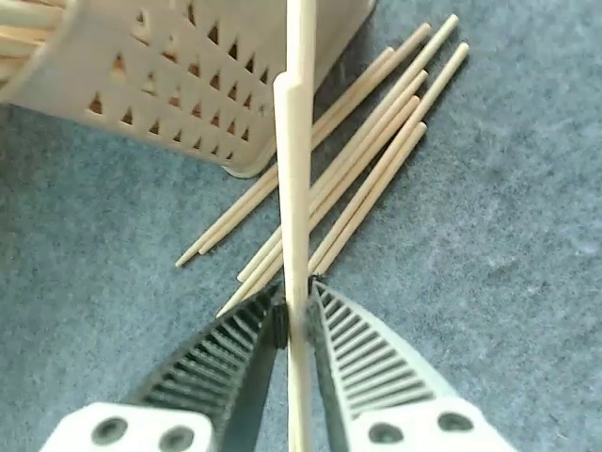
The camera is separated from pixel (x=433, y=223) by 23.0 centimeters.
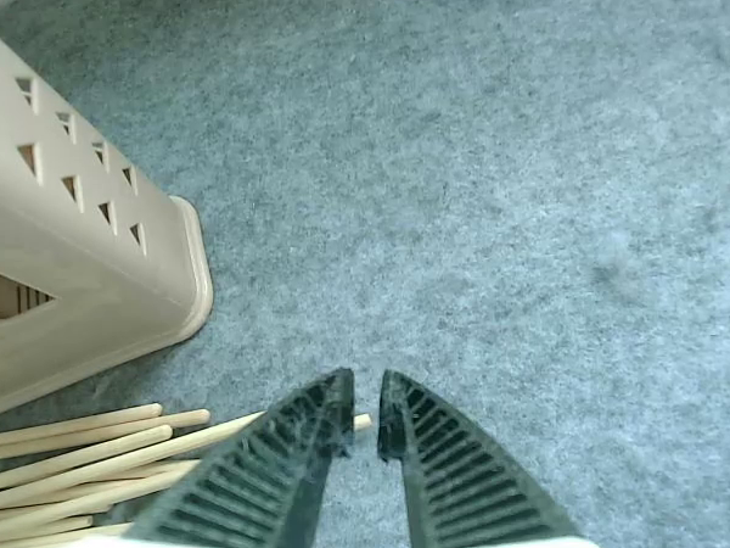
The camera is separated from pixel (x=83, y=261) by 17.7 centimeters.
